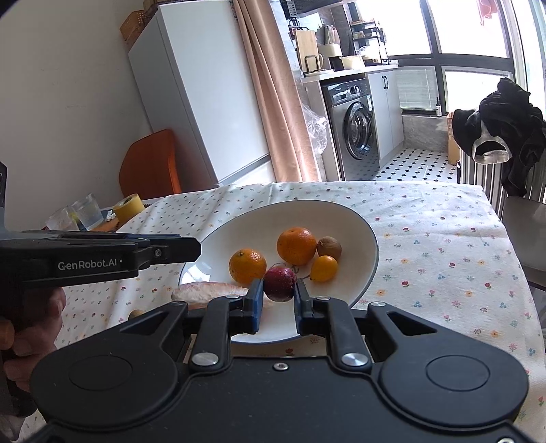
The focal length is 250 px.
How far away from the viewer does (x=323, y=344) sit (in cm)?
19.6

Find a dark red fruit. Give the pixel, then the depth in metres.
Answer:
(278, 279), 0.135 metres

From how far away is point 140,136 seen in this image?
1254 millimetres

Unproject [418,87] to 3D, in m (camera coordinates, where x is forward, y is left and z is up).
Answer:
(2.071, -1.428, 1.426)

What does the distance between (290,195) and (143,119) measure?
126.5 centimetres

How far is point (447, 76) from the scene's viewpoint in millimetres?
1775

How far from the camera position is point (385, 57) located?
2.007 metres

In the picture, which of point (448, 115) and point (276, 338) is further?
point (448, 115)

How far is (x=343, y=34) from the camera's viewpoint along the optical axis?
209.1 cm

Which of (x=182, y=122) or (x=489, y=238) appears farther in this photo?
(x=182, y=122)

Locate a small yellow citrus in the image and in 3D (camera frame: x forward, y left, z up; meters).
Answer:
(323,269), at (0.242, -0.042, -0.043)

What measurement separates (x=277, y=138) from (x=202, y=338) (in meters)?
1.245

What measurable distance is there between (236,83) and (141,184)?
697 millimetres

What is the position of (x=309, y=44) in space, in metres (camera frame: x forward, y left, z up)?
(1.351, -0.190, 1.179)

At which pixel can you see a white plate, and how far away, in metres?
(358, 286), 0.198 metres

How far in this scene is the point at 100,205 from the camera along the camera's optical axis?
116.2 centimetres

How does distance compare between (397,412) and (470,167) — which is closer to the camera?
(397,412)

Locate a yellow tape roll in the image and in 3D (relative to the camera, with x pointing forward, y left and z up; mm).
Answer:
[128, 204], at (548, 376, 50)

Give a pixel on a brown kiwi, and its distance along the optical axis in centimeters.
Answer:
(329, 247), 25.8 centimeters

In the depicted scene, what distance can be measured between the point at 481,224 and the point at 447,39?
2516mm

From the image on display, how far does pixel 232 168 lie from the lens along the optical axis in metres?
1.122

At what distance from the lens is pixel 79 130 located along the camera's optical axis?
38.10 inches

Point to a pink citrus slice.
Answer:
[208,292]
